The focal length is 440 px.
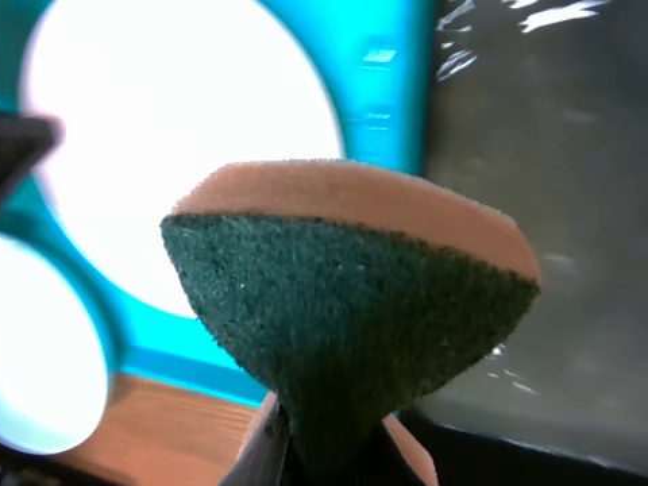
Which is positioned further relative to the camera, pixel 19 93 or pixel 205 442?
pixel 205 442

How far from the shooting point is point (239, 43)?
0.698 ft

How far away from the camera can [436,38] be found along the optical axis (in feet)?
0.61

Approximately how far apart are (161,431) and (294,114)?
0.30m

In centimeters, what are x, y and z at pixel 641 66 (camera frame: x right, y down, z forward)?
(12.4, -6.9, 16.9)

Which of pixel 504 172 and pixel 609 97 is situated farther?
pixel 504 172

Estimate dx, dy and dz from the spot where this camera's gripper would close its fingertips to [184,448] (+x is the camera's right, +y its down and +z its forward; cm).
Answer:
(-11.7, 13.9, 27.3)

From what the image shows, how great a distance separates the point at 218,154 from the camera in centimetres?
24.2

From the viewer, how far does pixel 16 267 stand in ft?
1.09

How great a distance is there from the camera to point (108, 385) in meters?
0.34

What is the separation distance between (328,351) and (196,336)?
0.869 ft

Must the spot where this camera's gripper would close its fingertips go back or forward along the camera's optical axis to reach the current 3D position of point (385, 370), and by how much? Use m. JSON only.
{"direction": "back", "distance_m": 0.027}

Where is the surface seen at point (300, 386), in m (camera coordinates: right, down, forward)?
(-0.004, 0.023, 0.069)

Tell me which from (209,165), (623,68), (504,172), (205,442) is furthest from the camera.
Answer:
(205,442)

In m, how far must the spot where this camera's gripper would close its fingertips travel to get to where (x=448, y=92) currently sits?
0.15

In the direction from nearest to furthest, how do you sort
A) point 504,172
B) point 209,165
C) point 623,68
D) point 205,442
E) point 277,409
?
point 277,409, point 623,68, point 504,172, point 209,165, point 205,442

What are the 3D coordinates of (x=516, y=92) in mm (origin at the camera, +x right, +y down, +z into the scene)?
(82, -64, 185)

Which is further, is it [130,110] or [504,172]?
[130,110]

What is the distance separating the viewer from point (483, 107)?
0.629 ft

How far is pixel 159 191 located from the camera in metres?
0.26

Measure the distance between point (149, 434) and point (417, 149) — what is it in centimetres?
33.1

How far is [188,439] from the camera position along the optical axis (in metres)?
0.36

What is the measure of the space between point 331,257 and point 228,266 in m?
0.02

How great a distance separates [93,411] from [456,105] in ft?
1.17

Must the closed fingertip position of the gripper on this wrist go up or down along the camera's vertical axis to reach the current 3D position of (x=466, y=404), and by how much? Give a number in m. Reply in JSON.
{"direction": "down", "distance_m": 0.062}

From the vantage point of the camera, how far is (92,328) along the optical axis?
0.32m

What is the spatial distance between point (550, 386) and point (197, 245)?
0.24m
